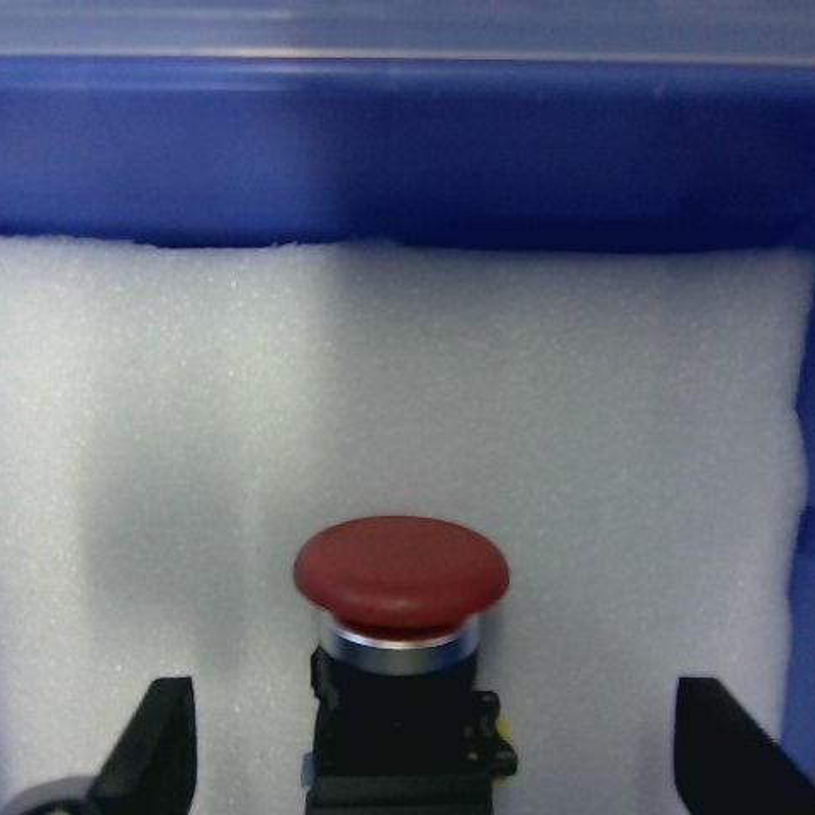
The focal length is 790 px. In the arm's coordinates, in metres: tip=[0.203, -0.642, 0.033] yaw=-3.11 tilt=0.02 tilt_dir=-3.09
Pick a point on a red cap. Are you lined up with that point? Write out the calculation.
Red cap: pixel (394, 576)
Going straight down, the gripper lands at: (442, 693)
Offset right in the picture ≈ -0.010 m
Offset up in the picture ≈ 0.032 m
Picture right, in the arm's axes = (cos(yaw), sin(yaw)) = (cos(-3.11), sin(-3.11)) = (-1.000, -0.032)
Picture up, in the arm's axes = (-sin(yaw), cos(yaw)) = (0.032, -1.000)
Move = offset right · picture right + offset up · picture up = -0.010 · (-1.000, -0.032) + 0.032 · (0.032, -1.000) = (0.011, -0.032) m
Target = tip + move = (0.203, -0.642) + (0.011, -0.032) = (0.214, -0.674) m
Distance to move = √(0.011² + (-0.032)²) = 0.034 m
Lined up (within 0.02 m)? 0.034 ≥ 0.02, so no
